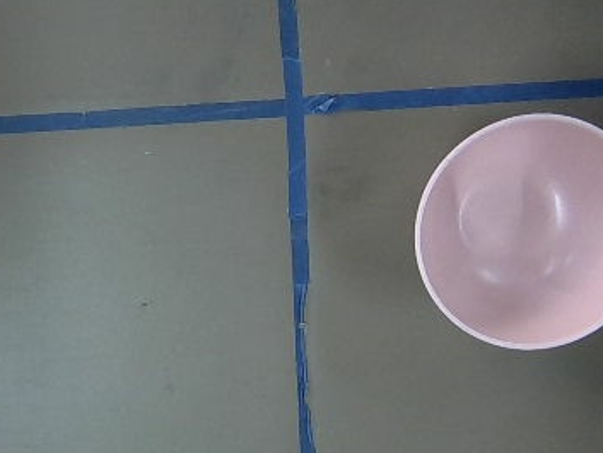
How far off is the spot at pixel (222, 216) from whoever took this picture?
(A) 20cm
(B) 69cm
(C) 30cm
(D) 46cm
Answer: D
what depth is the spot at pixel (164, 447) at
(A) 48cm
(B) 103cm
Answer: A
Report the point-to-point distance between the spot at pixel (390, 137) and the spot at pixel (362, 2).
(A) 8cm
(B) 4cm
Answer: A
distance camera the spot at pixel (362, 2)
(A) 44cm
(B) 28cm
Answer: A
